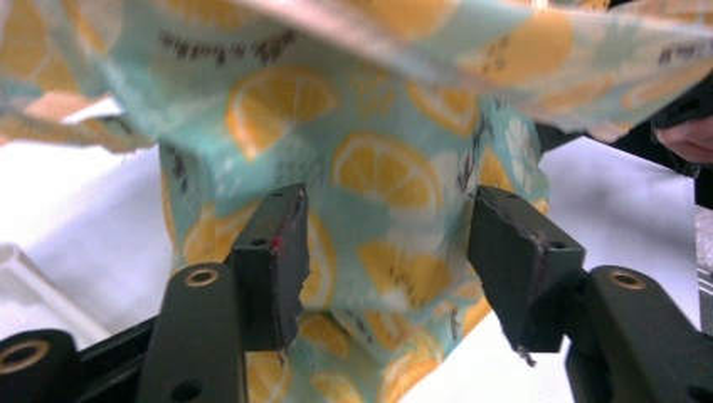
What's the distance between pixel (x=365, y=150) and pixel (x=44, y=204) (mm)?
274 mm
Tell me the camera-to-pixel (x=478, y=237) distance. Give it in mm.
99 mm
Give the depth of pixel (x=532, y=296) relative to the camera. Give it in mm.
75 mm
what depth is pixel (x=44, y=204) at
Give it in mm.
257 mm
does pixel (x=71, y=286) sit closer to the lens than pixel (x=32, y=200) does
Yes
